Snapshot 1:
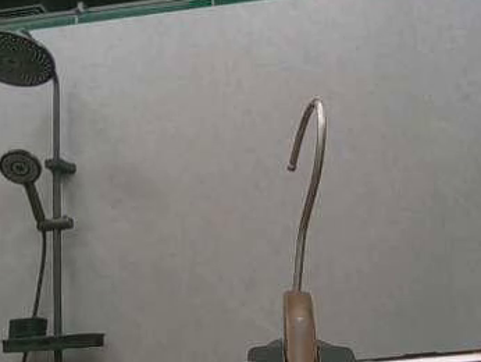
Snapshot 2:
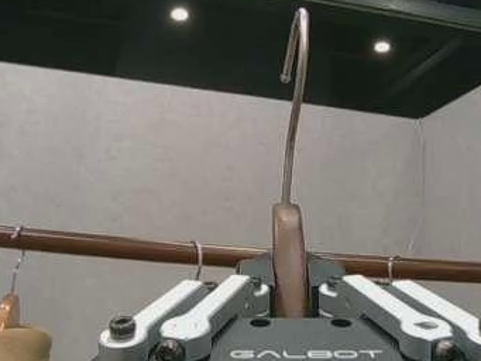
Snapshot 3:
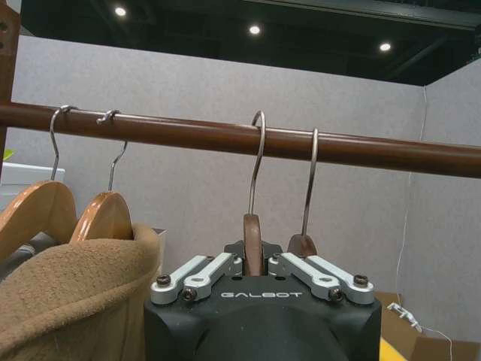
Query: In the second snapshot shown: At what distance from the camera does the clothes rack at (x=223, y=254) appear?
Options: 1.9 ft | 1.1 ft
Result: 1.9 ft
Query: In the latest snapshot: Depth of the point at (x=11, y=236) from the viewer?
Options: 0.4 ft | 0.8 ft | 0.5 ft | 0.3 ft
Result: 0.8 ft
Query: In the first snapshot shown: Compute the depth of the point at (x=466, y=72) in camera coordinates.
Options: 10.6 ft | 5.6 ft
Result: 5.6 ft
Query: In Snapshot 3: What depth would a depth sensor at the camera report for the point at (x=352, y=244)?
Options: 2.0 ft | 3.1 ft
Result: 3.1 ft
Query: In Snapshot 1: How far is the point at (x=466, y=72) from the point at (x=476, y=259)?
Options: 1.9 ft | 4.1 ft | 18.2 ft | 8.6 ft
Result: 1.9 ft
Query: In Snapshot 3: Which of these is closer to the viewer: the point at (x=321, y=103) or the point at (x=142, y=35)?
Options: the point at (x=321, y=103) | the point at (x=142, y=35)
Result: the point at (x=321, y=103)
